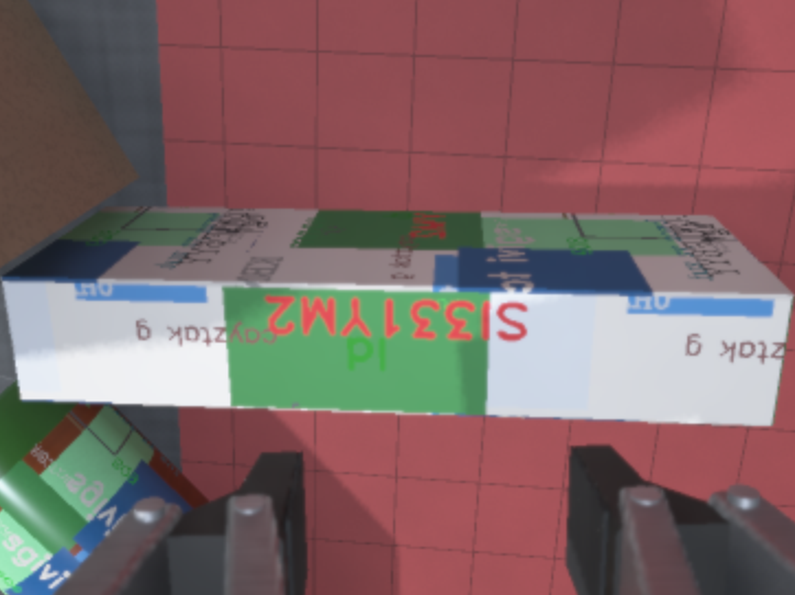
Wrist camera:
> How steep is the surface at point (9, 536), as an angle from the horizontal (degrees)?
8°
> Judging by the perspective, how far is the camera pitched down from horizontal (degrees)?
68°
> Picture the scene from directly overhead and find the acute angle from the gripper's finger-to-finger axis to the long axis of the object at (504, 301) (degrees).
0°
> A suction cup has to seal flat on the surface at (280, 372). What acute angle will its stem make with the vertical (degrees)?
0°
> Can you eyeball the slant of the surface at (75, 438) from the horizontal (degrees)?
70°
